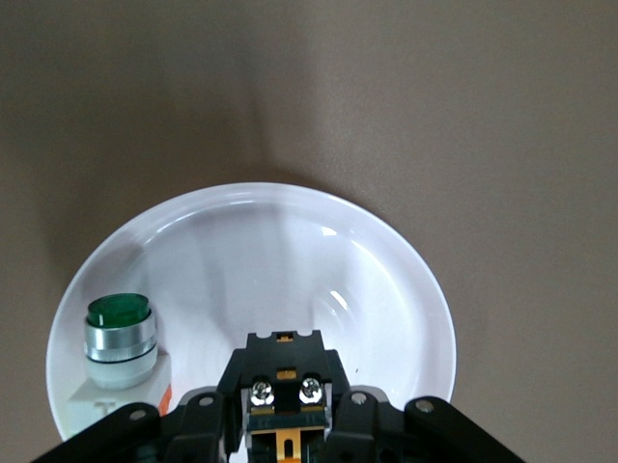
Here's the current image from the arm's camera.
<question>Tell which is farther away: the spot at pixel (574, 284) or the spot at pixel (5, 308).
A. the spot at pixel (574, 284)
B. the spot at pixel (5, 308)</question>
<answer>A</answer>
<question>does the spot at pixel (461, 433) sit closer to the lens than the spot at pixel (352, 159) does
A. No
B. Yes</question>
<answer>B</answer>
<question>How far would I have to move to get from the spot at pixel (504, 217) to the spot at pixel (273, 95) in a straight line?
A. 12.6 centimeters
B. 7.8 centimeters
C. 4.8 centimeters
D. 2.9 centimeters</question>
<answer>A</answer>
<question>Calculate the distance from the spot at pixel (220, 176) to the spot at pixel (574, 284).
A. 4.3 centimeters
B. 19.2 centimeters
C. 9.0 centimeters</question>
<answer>B</answer>
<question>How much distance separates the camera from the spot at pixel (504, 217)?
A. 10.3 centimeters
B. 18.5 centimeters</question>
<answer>B</answer>
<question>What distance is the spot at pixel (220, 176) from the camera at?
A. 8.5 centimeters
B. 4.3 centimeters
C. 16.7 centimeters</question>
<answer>C</answer>
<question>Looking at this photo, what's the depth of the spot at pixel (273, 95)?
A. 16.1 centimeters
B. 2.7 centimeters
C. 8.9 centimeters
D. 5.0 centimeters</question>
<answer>A</answer>
